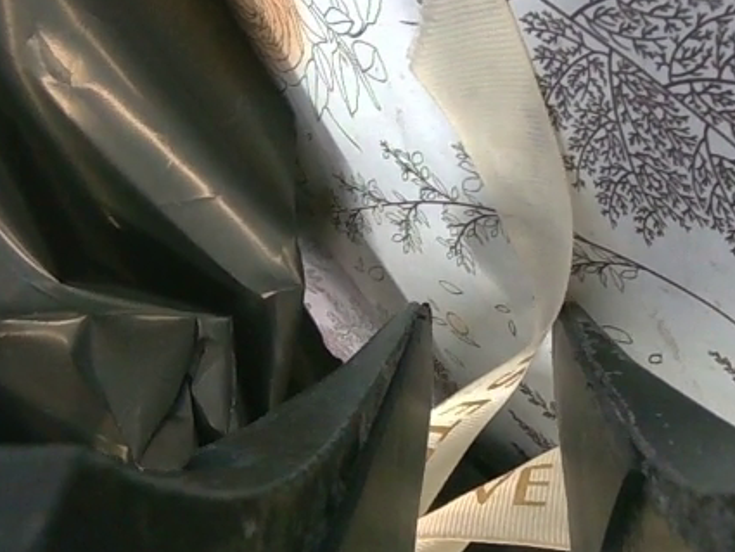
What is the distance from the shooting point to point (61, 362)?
17.2 cm

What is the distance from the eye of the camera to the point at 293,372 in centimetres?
19.2

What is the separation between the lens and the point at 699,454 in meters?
0.072

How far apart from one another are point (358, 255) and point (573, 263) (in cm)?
9.1

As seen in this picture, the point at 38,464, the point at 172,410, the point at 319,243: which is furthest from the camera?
the point at 319,243

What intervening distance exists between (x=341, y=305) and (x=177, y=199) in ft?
0.327

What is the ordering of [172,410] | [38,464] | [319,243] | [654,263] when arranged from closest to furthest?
[38,464]
[654,263]
[172,410]
[319,243]

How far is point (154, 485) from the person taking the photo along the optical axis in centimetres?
4.0

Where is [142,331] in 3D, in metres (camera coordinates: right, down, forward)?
(-0.047, 0.012, 0.173)

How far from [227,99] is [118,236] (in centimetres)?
3.6

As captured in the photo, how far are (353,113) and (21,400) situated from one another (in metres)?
0.094

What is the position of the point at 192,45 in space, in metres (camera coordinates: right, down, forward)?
(-0.036, -0.048, 0.161)

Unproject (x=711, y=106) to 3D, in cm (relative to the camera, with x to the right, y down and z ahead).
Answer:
(4.4, -2.2, 8.9)

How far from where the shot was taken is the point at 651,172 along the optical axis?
10.4 cm

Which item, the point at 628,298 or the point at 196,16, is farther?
the point at 196,16

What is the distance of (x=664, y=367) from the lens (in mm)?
132

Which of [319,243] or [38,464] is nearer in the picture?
[38,464]

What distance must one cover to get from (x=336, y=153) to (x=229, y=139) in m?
0.030

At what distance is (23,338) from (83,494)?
14.7 centimetres

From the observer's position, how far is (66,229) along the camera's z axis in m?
0.162

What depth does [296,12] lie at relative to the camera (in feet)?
0.519

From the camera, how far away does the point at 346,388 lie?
102 millimetres

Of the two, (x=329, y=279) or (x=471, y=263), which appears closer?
(x=471, y=263)
